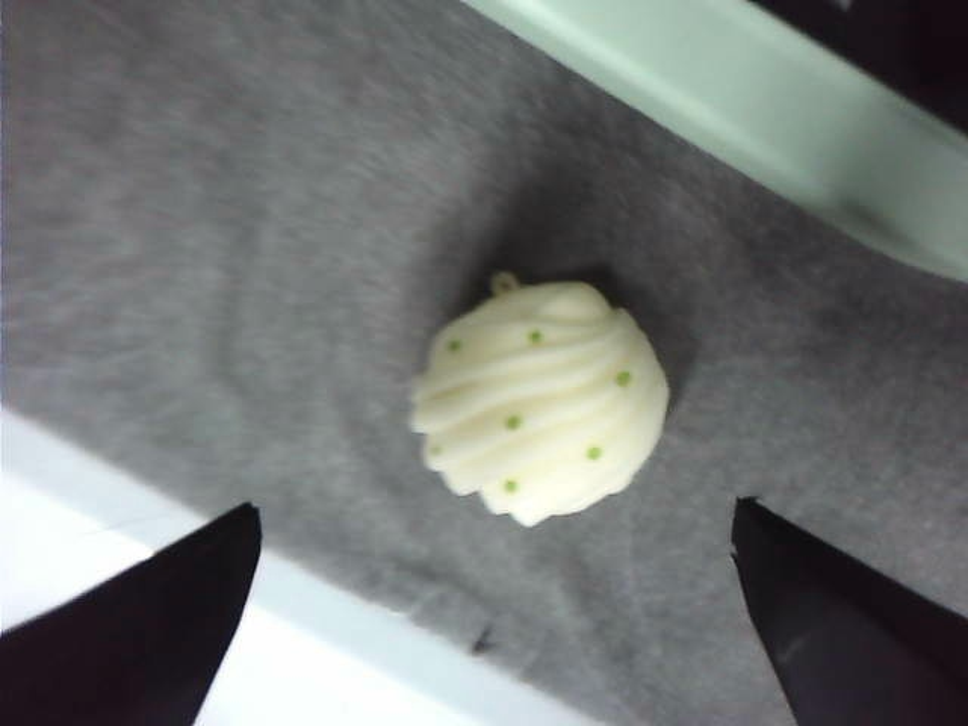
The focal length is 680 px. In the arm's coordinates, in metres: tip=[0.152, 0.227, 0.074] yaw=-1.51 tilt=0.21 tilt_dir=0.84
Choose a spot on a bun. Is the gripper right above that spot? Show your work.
Bun: at (537, 400)
Where the gripper would land: (517, 472)
Offset right in the picture ≈ 0.004 m
Offset up in the picture ≈ 0.017 m
Picture right, in the arm's axes = (cos(yaw), sin(yaw)) = (cos(-1.51), sin(-1.51)) = (0.061, -0.998)
Picture up, in the arm's axes = (-sin(yaw), cos(yaw)) = (0.998, 0.061)
Move = offset right × picture right + offset up × picture up = 0.004 × (0.061, -0.998) + 0.017 × (0.998, 0.061) = (0.017, -0.003) m
Goal = tip + move = (0.152, 0.227) + (0.017, -0.003) = (0.169, 0.224) m
Length of the move = √(0.017² + (-0.003)²) = 0.017 m
Lined up (within 0.02 m)? 0.017 < 0.02, so yes
